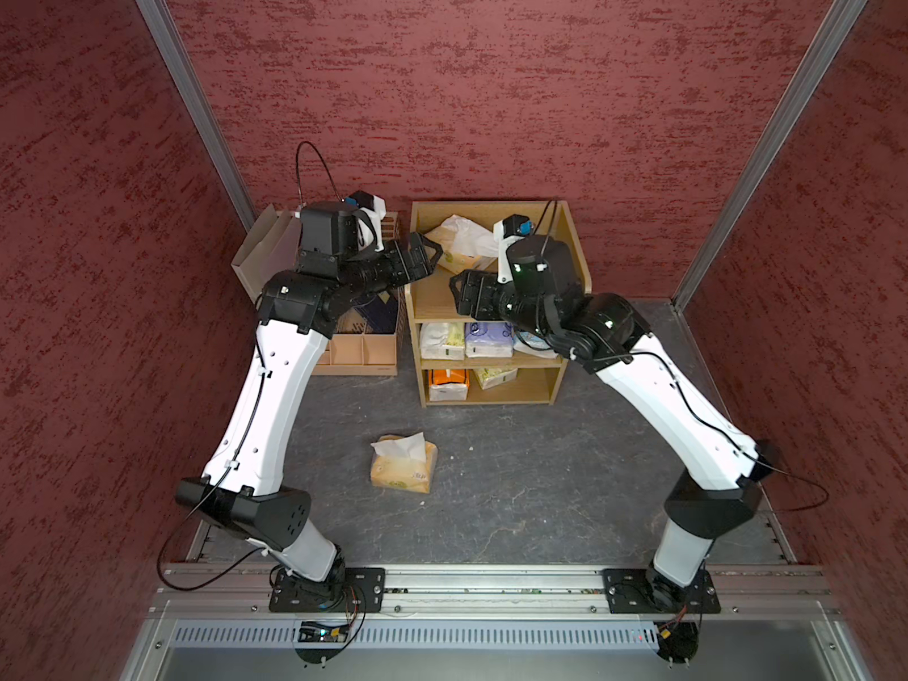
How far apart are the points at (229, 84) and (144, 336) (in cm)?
52.0
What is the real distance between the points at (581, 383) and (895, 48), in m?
0.801
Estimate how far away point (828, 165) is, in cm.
76.9
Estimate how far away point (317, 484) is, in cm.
88.4
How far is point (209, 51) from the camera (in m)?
0.778
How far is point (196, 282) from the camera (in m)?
0.855
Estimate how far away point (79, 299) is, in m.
0.595
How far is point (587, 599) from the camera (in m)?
0.755
